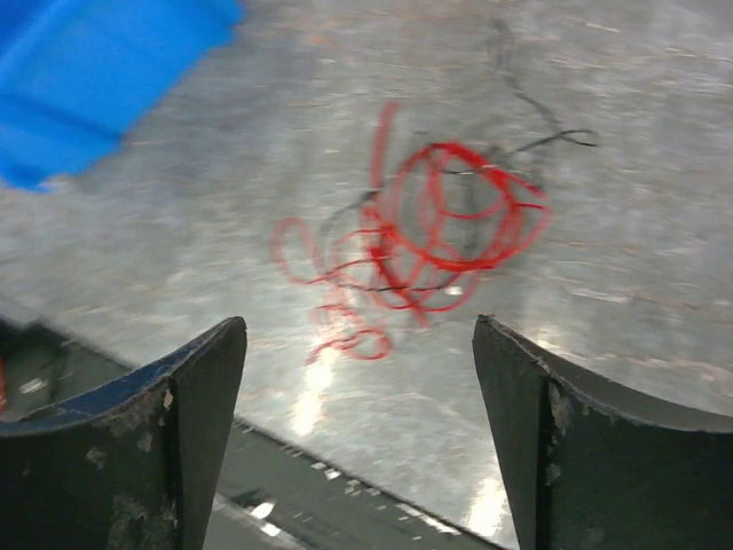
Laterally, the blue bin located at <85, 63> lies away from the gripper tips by 186mm left.
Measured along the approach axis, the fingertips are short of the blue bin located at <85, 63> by 227mm.
